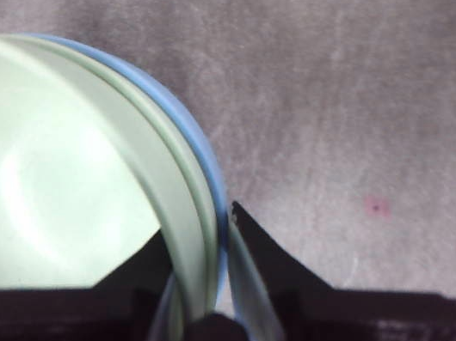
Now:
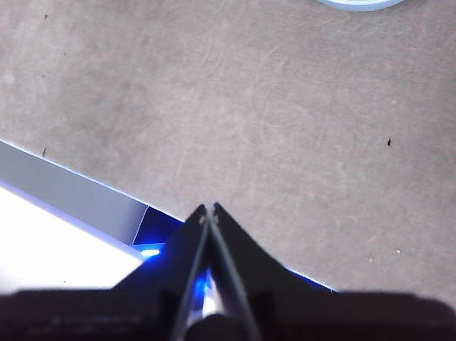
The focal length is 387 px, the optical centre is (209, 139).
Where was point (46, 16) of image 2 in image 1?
out of view
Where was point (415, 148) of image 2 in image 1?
out of view
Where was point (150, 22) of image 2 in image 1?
out of view
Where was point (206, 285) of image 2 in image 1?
moved
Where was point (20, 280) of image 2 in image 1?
out of view
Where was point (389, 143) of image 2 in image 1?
out of view
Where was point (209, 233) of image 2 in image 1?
on the gripper
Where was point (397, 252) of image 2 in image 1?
out of view
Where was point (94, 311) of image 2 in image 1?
on the gripper
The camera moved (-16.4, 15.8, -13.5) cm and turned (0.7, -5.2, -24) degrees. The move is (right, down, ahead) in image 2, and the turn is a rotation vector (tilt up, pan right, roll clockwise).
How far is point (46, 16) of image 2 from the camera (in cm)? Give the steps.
Same point in image 1: out of view, so can't triangulate
Depth by eye ≈ 45.4 cm
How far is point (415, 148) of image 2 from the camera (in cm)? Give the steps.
Same point in image 1: out of view, so can't triangulate
Depth by eye ≈ 31.1 cm
